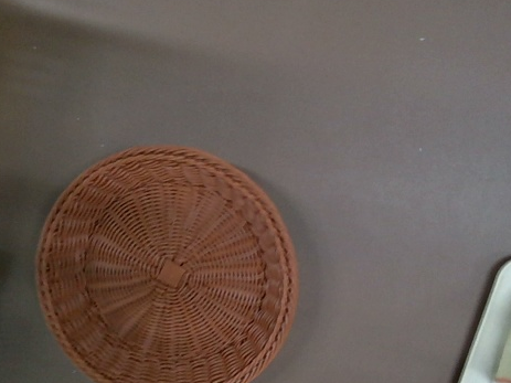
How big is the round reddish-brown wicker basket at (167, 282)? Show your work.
Real size ≈ 29.0 cm
Opposite edges: (74, 181), (262, 369)
Size in the image = √((262 - 74)² + (369 - 181)²) = 266 px
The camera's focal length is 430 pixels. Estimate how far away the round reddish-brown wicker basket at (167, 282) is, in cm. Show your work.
Distance from the camera = focal length × real size / size in the image = 430 × 29.0 / 266 = 46.9 cm
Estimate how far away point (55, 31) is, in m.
0.497
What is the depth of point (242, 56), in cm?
48.7
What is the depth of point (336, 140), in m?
0.492
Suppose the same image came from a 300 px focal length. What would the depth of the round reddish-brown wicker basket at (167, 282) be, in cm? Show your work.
Distance from the camera = focal length × real size / size in the image = 300 × 29.0 / 266 = 32.7 cm
